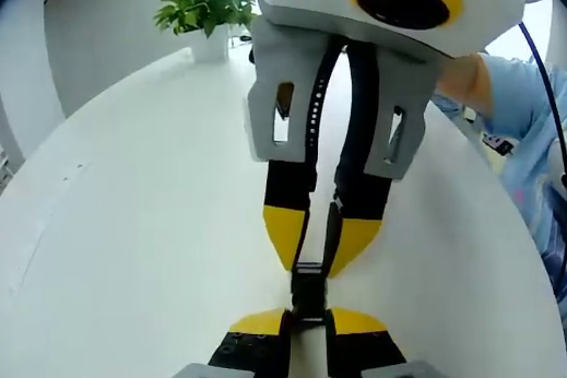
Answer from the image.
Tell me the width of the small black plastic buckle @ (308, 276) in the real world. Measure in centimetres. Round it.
2

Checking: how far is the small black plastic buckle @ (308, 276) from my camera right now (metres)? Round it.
0.14

